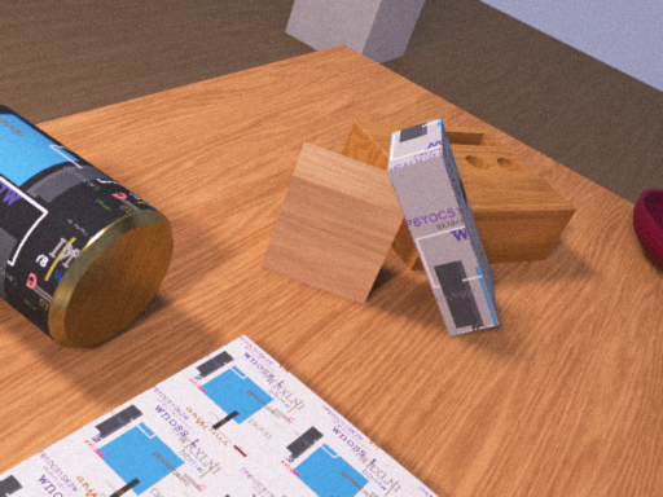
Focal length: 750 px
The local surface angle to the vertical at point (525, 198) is 90°.
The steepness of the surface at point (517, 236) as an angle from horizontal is 90°.
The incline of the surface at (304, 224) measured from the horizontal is 90°.
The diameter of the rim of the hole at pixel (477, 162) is 0.8 in.
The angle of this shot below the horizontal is 33°.
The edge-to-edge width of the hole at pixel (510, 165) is 0.8 in.
